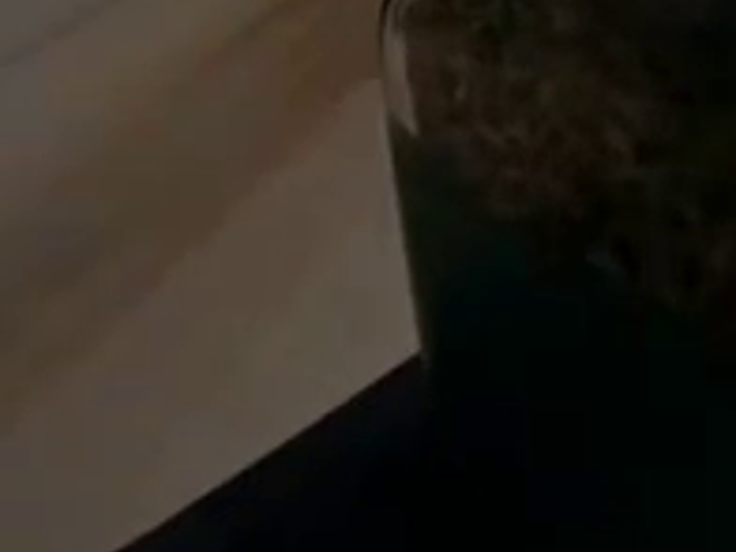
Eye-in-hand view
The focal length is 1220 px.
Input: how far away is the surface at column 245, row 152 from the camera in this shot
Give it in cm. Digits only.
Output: 24.3
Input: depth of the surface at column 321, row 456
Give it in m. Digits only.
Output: 0.084
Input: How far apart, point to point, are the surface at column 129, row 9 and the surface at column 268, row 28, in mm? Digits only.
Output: 28
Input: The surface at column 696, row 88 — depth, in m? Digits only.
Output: 0.060
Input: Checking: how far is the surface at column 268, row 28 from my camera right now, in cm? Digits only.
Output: 27.1
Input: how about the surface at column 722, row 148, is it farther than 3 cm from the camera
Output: yes
